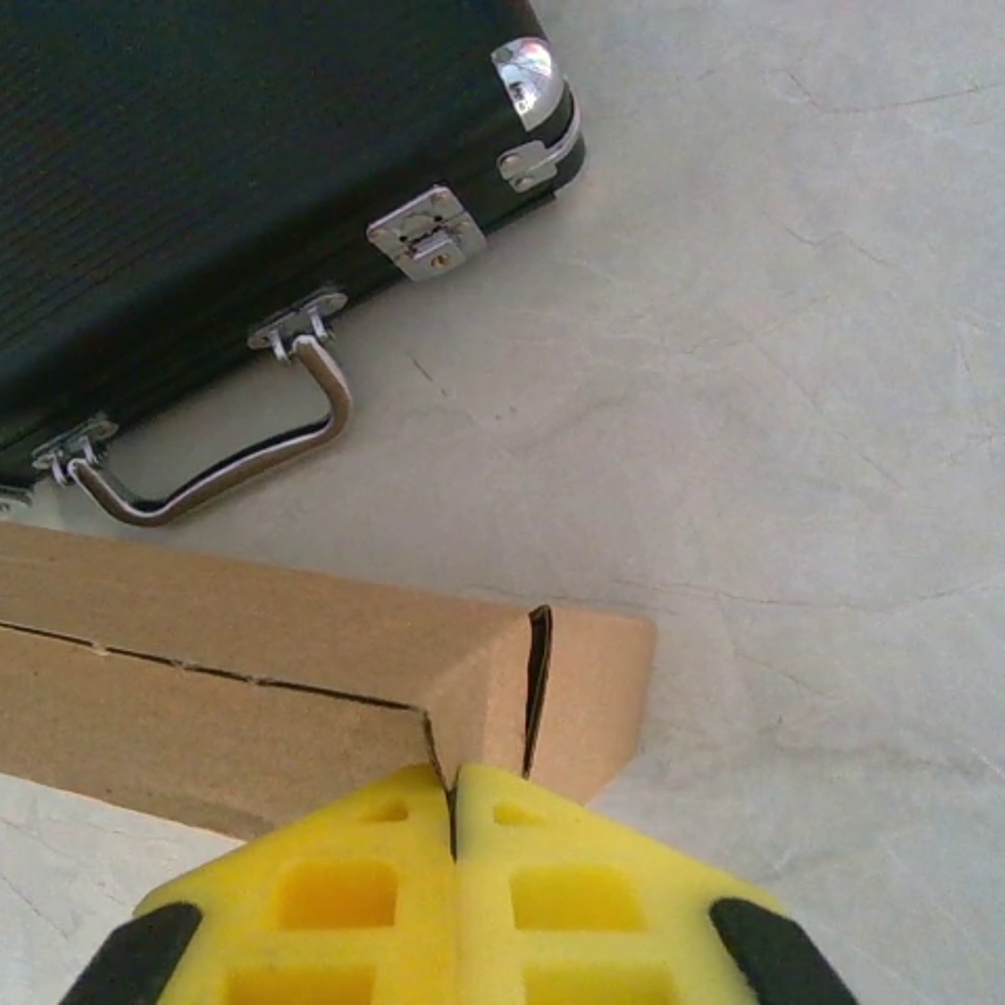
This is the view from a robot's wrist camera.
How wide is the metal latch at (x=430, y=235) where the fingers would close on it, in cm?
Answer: 2.7
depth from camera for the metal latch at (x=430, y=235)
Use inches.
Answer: 9.5
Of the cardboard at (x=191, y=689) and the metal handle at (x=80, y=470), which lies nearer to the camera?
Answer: cardboard
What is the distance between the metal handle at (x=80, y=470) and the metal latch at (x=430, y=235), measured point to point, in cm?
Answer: 14.6
